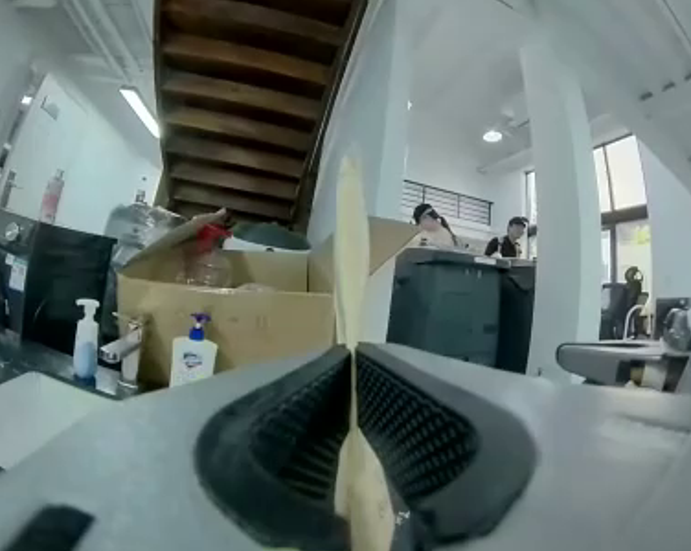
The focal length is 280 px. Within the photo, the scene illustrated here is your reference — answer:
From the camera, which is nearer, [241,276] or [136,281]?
[136,281]

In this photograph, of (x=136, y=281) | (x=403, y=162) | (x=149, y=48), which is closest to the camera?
(x=136, y=281)

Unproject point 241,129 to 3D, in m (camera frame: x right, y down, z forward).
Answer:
(-0.801, -1.083, 1.824)

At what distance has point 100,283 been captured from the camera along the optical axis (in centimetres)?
108.5

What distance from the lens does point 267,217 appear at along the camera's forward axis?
101.44 inches

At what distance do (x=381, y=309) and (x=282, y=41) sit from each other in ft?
5.54

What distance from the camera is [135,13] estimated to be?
3.893 feet

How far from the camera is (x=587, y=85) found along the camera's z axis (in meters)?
1.24

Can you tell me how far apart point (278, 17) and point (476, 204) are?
5.05 m

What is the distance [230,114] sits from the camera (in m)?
1.78

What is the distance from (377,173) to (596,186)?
109.4cm

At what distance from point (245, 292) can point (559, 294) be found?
1.25m

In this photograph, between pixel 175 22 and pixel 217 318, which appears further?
pixel 175 22

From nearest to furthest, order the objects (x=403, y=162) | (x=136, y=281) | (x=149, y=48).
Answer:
(x=136, y=281)
(x=403, y=162)
(x=149, y=48)

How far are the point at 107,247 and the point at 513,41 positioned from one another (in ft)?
8.24

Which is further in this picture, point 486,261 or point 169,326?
point 486,261

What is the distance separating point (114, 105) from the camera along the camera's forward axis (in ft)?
7.35

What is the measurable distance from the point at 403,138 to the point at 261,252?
739 millimetres

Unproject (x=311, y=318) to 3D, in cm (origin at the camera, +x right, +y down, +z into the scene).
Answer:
(-7.7, 9.9, 63.9)

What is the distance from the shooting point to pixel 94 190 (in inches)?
95.34

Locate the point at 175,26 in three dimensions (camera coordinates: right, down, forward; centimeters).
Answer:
(-113.1, -154.7, 115.8)

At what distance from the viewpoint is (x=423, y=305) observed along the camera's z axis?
3.719 feet

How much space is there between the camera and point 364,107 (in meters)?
1.25
